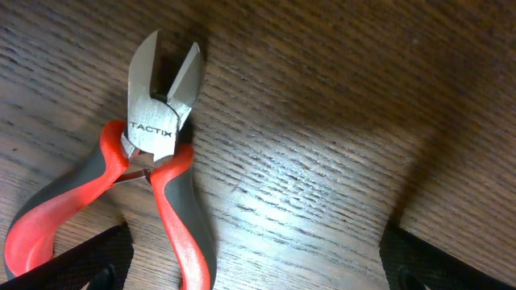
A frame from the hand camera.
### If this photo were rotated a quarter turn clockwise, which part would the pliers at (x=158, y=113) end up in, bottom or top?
top

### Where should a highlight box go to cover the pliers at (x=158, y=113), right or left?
left

